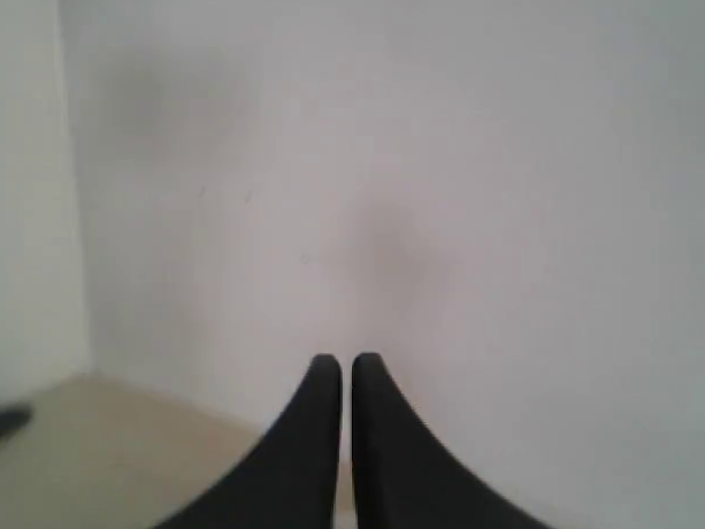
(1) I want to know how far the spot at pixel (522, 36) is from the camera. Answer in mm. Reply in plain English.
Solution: The distance between the lens and the spot at pixel (522, 36) is 460 mm.
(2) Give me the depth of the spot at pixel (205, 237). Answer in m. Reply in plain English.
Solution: The range from the camera to the spot at pixel (205, 237) is 0.694 m.
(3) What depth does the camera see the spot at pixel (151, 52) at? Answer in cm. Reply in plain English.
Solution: The range from the camera to the spot at pixel (151, 52) is 66.0 cm.
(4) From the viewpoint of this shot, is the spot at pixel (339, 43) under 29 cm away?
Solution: Nope
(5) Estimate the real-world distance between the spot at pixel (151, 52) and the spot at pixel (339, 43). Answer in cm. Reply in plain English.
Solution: Between the spot at pixel (151, 52) and the spot at pixel (339, 43), the distance is 25.5 cm.
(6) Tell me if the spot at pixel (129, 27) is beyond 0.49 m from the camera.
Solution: Yep
